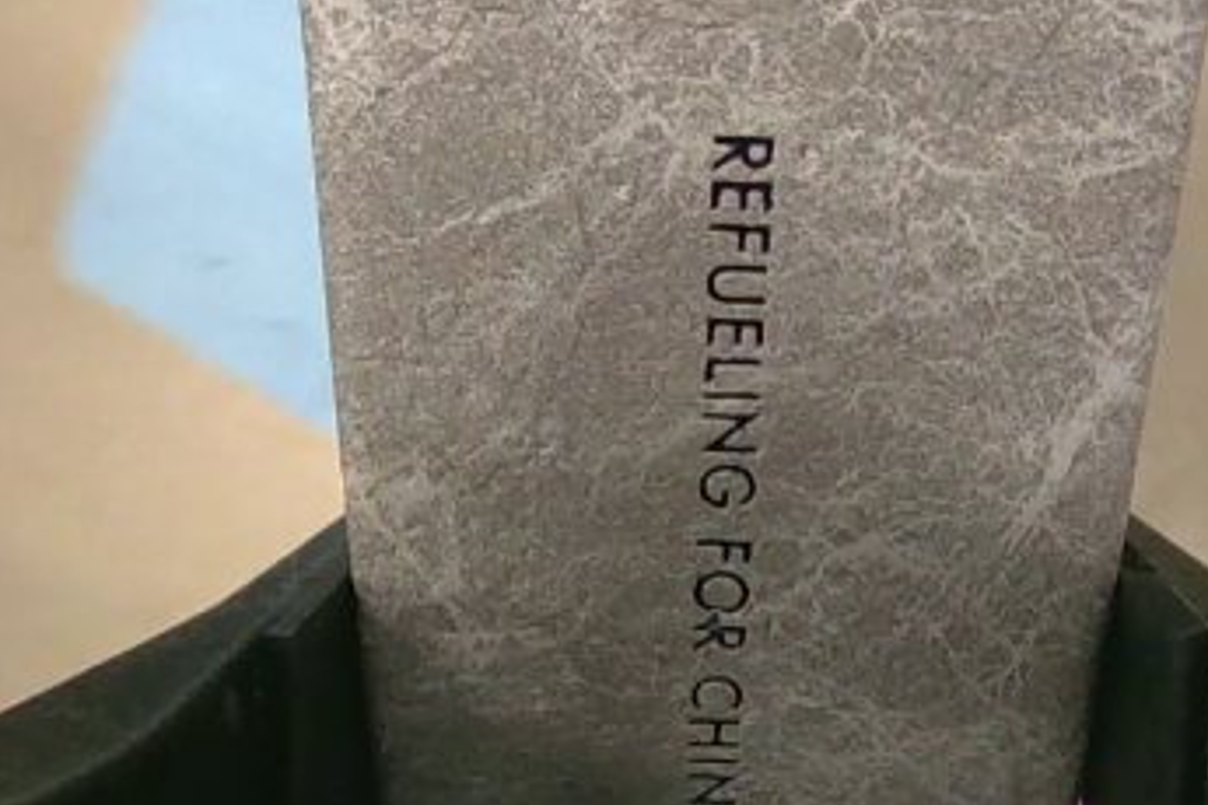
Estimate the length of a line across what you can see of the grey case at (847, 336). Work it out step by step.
Physical size ≈ 6.3 cm
Endpoints: (334, 336), (1153, 336)
Size in the image = 1153 - 334 = 819 px
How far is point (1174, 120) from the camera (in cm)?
9.8
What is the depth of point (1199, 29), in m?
0.095
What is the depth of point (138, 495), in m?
0.285
